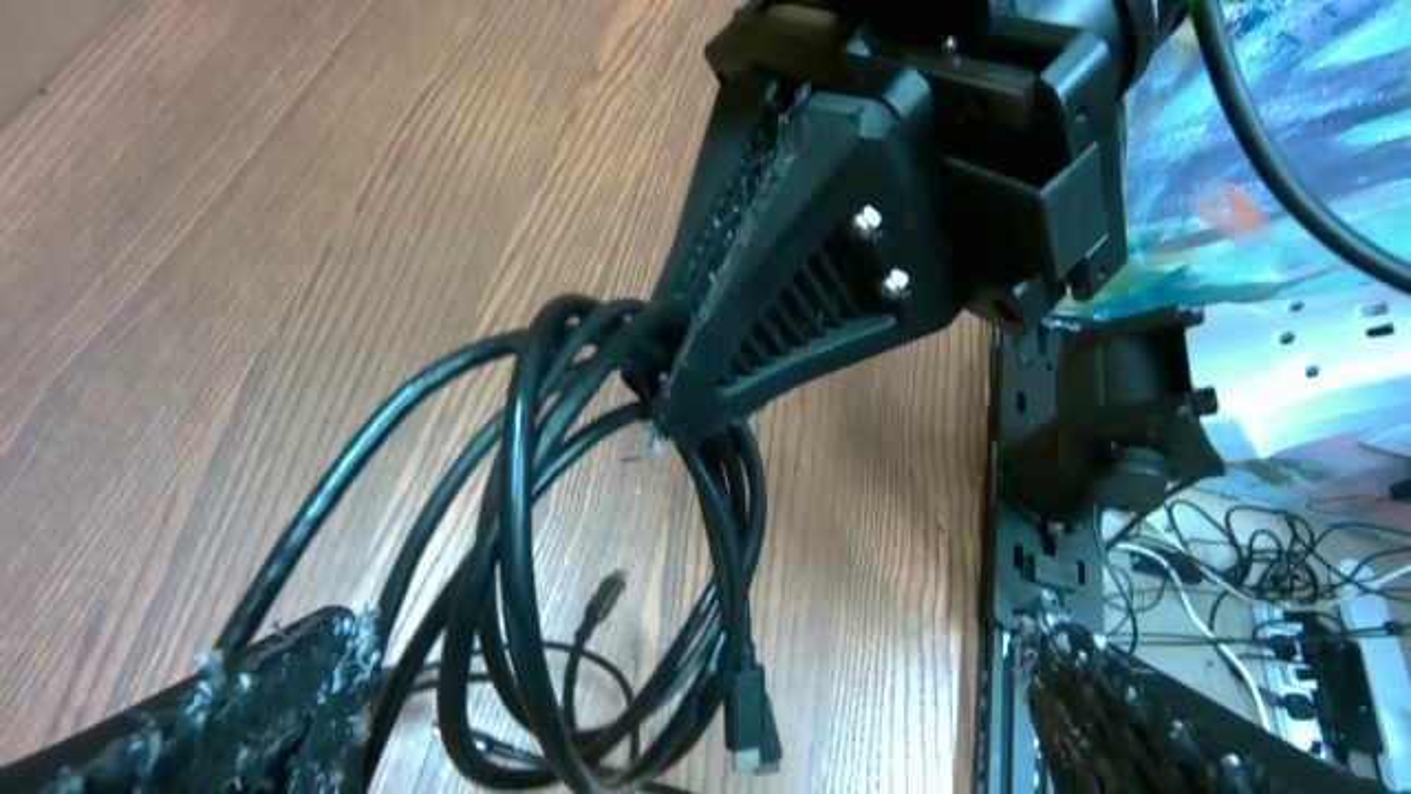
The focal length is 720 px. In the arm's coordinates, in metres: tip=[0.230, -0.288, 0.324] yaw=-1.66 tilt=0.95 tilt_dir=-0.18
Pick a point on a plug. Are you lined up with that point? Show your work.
Plug: pixel (752, 731)
Going straight down, the gripper lands at: (626, 748)
Gap right in the image: about 0.026 m
Gap up in the image: about -0.004 m
Image right, in the arm's axes = (cos(yaw), sin(yaw)) = (cos(-1.66), sin(-1.66)) = (-0.089, -0.996)
Image up, in the arm's axes = (-sin(yaw), cos(yaw)) = (0.996, -0.089)
Move = gap right * image right + gap up * image up = 0.026 * (-0.089, -0.996) + (-0.004) * (0.996, -0.089) = (-0.006, -0.026) m
Target = tip + move = (0.230, -0.288) + (-0.006, -0.026) = (0.224, -0.314) m
Length of the move = sqrt((-0.006)^2 + (-0.026)^2) = 0.027 m
Lined up (within 0.02 m)? 0.027 >= 0.02, so no
